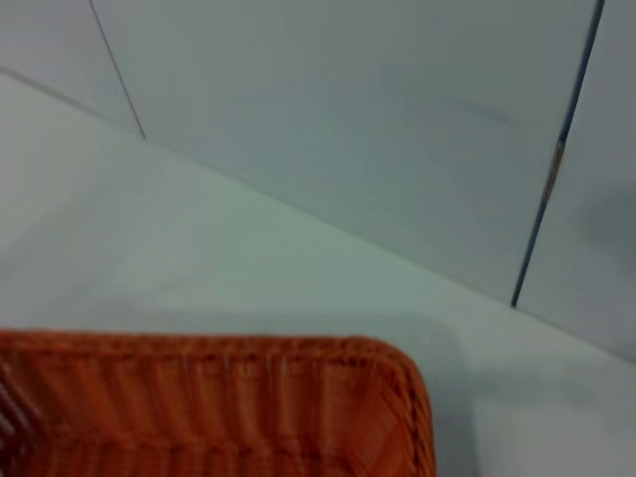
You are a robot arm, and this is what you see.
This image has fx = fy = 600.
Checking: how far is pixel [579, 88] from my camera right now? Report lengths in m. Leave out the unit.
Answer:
0.305
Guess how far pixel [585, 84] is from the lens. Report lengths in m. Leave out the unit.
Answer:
0.302
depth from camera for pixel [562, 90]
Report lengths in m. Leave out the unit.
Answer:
0.312
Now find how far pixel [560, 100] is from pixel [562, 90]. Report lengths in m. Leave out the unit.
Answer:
0.006
